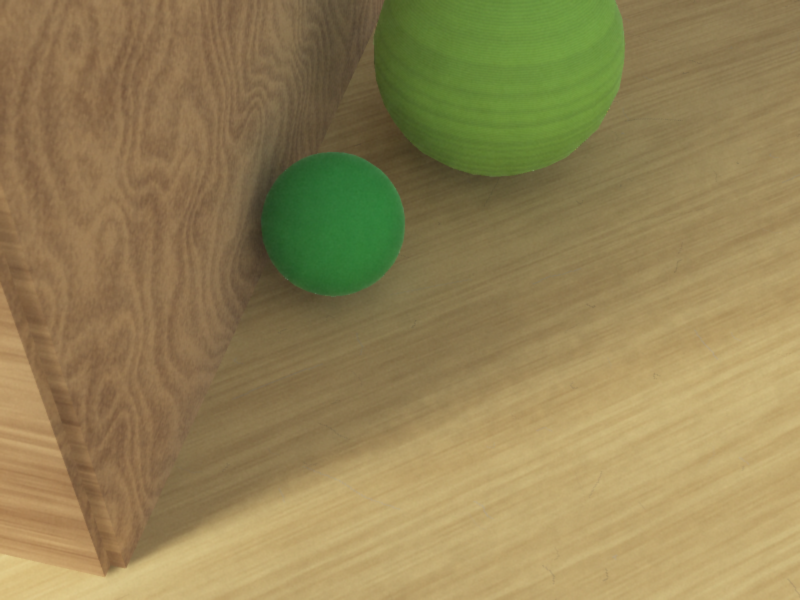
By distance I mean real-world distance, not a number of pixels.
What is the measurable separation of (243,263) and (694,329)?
5.33 inches

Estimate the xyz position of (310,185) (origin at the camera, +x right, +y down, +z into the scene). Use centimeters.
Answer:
(-2.5, -3.2, 32.1)

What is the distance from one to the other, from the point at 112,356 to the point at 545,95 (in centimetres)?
15.7

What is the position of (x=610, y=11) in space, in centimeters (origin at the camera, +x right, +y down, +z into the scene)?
(6.5, -8.9, 35.0)

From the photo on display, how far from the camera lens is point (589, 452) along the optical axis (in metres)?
0.309

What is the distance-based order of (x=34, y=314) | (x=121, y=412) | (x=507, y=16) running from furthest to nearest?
1. (x=507, y=16)
2. (x=121, y=412)
3. (x=34, y=314)

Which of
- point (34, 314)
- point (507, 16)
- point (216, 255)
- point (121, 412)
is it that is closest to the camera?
point (34, 314)

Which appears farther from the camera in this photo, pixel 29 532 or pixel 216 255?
pixel 216 255

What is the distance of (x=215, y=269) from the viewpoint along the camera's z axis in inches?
12.22

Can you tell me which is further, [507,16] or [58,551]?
[507,16]

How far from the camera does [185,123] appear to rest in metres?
0.270

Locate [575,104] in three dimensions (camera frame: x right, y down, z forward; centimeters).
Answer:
(5.3, -5.9, 34.5)

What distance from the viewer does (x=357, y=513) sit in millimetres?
295

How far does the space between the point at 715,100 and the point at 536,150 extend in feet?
0.332

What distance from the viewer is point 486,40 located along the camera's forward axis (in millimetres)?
333

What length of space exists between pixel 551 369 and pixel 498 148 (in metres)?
0.071

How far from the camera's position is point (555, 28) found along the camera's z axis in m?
0.335

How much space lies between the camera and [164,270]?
27.3cm

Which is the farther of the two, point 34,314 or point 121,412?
point 121,412

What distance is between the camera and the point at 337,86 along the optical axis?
408 mm

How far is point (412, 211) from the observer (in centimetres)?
37.5

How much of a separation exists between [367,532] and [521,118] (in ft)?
0.435

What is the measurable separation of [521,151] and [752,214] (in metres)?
0.084
